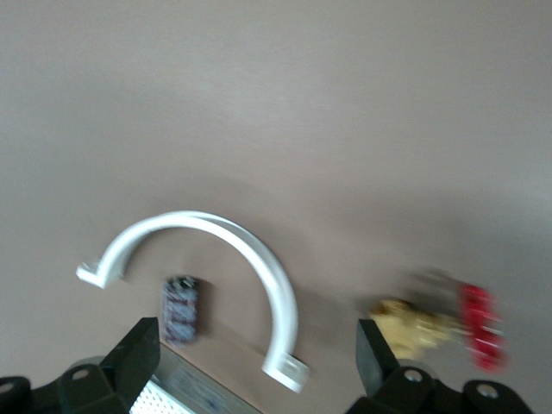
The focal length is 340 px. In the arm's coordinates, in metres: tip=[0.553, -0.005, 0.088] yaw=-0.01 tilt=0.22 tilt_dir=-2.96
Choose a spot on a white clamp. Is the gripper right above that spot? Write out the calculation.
White clamp: at (259, 267)
Where the gripper would land: (290, 278)
Error right in the picture ≈ -0.018 m
Error up in the picture ≈ 0.014 m
Picture right, in the arm's axes = (cos(yaw), sin(yaw)) = (cos(-0.01), sin(-0.01)) = (1.000, -0.010)
Picture up, in the arm's axes = (-sin(yaw), cos(yaw)) = (0.010, 1.000)
Move = error right × picture right + error up × picture up = -0.018 × (1.000, -0.010) + 0.014 × (0.010, 1.000) = (-0.018, 0.014) m
Goal = tip + move = (0.553, -0.005) + (-0.018, 0.014) = (0.535, 0.009) m
Distance to move = √((-0.018)² + 0.014²) = 0.023 m
Lined up (within 0.02 m)? 0.023 ≥ 0.02, so no
